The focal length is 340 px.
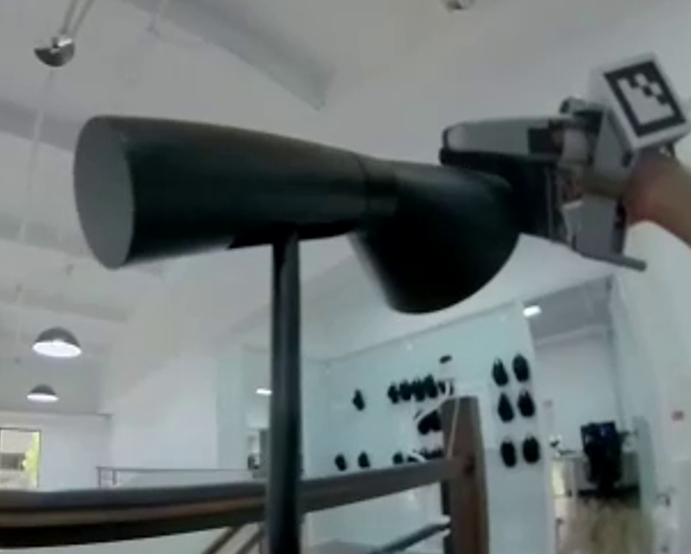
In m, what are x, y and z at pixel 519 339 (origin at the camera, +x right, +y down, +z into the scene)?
(2.957, 0.902, 5.764)

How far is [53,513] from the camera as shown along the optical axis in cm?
27.5

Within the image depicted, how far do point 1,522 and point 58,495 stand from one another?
9.0cm

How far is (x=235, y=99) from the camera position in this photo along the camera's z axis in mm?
4188

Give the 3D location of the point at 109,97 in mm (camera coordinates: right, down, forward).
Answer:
(-2622, -2350, 3600)

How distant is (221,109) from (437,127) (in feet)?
8.39

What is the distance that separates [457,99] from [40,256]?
21.061ft

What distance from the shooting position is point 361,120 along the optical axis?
412.0 cm

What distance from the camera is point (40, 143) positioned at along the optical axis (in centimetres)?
354.7

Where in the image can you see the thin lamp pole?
[283, 495]

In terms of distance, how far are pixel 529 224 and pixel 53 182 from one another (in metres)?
5.79

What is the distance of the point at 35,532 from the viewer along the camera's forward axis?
24.3 centimetres

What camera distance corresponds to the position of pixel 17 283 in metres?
4.85

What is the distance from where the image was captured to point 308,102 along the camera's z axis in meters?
4.31

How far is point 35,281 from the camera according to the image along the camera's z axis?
5.03 metres
